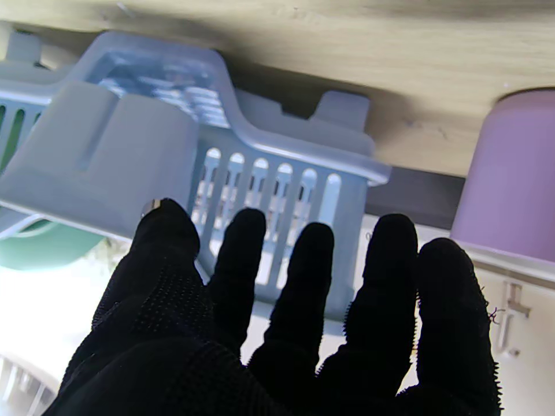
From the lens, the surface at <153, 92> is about 11.9 in away.
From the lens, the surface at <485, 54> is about 7.0 in away.
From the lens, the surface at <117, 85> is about 11.3 in away.
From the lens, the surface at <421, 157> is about 17.2 in away.
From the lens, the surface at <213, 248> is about 10.1 in away.
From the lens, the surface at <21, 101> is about 10.7 in away.
